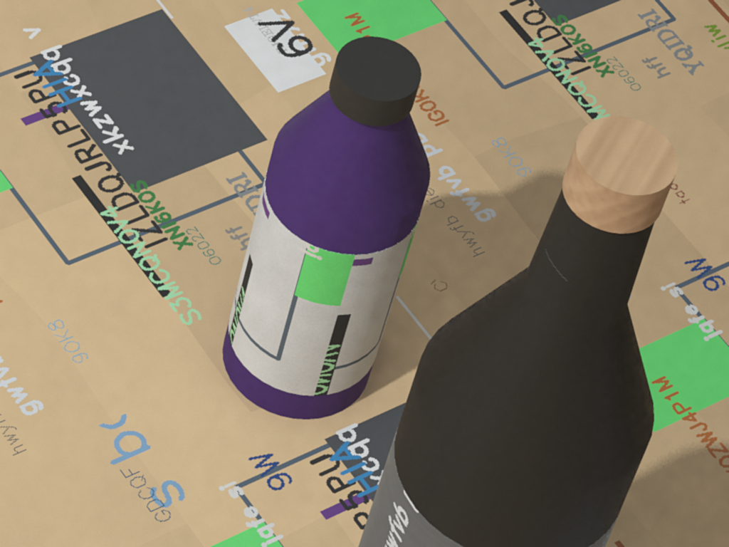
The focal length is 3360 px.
nearest to cam (point (256, 225)|point (455, 30)):
point (256, 225)
straight-line distance the bottle located at (330, 238) to point (265, 307):
5.4 centimetres
estimated 3D distance, point (658, 399) to point (641, 139):
34.7 centimetres
depth of the bottle located at (330, 238):
118.3 centimetres
front-most of point (658, 399), point (647, 390):
point (647, 390)
point (396, 480) distance from viewpoint:
106.7 centimetres
straight-line distance point (647, 390) to point (455, 30):
39.3 centimetres
